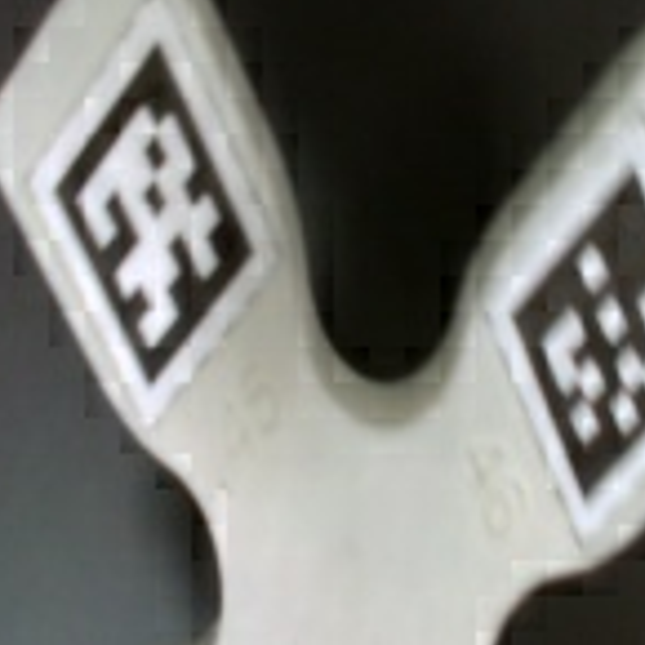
What's nearer the camera in this picture, the spot at pixel x=309, y=624 or the spot at pixel x=157, y=602?
(A) the spot at pixel x=309, y=624 (B) the spot at pixel x=157, y=602
Answer: A
how far away is the spot at pixel x=366, y=451 from the camera in this shot
(A) 20.4 cm (B) 9.9 cm (C) 4.9 cm
Answer: B
I'd like the distance from the camera to the spot at pixel x=255, y=269.
(A) 9.6 cm (B) 38.9 cm (C) 19.4 cm
Answer: A
camera to the spot at pixel x=522, y=95 distance pls
(A) 6.5 cm (B) 9.1 cm (C) 12.8 cm (D) 18.0 cm
Answer: C
how far is the spot at pixel x=82, y=593 from the spot at pixel x=309, y=624 in real life
(A) 12.2 cm (B) 3.8 cm (C) 6.9 cm
Answer: C
please estimate depth for the spot at pixel x=433, y=460
(A) 9.9 cm (B) 2.9 cm (C) 5.3 cm
Answer: A
Tell me the distance from the viewpoint to the spot at pixel x=82, y=593.
(A) 26.2 cm (B) 15.2 cm (C) 77.8 cm (D) 45.2 cm
Answer: B
how far is it the spot at pixel x=255, y=269 to the spot at pixel x=433, y=460
(A) 1.9 cm (B) 2.9 cm
Answer: B
